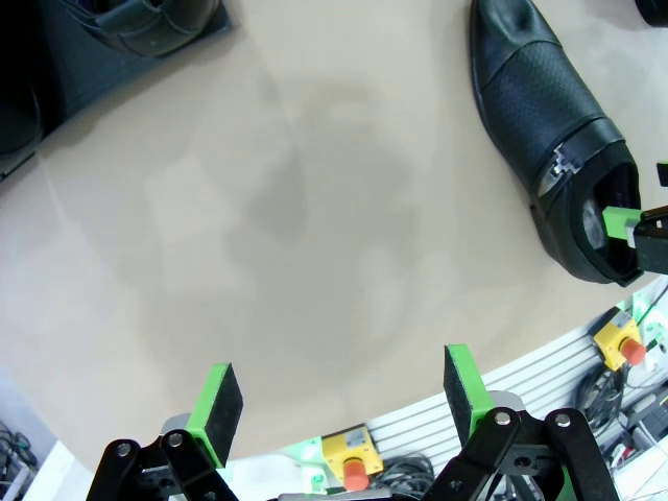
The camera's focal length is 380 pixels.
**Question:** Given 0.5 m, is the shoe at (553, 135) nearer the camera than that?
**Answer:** Yep.

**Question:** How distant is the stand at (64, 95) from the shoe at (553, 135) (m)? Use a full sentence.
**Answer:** The distance separating the shoe at (553, 135) and the stand at (64, 95) is roughly 0.355 m.

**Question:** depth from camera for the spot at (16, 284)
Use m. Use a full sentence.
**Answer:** In this image, the depth of the spot at (16, 284) is roughly 0.306 m.

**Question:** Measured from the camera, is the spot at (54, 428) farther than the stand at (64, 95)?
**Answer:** Yep.

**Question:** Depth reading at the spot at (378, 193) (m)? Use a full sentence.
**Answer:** From where the picture was taken, the spot at (378, 193) is about 0.309 m away.

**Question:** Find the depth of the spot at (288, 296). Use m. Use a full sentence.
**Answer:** The distance between the camera and the spot at (288, 296) comes out to 0.334 m.

